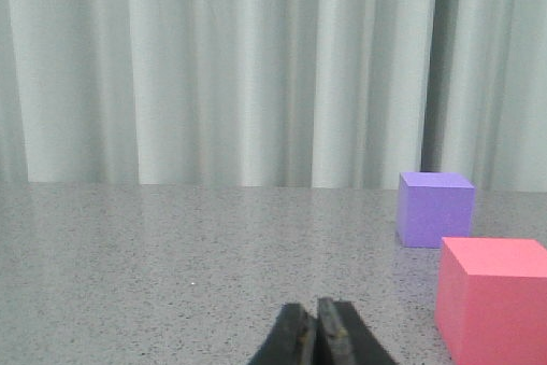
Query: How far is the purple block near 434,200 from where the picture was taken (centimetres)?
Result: 47.9
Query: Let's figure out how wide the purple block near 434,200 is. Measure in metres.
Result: 0.068
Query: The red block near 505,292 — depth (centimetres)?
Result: 28.4
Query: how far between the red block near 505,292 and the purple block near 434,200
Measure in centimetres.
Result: 20.3
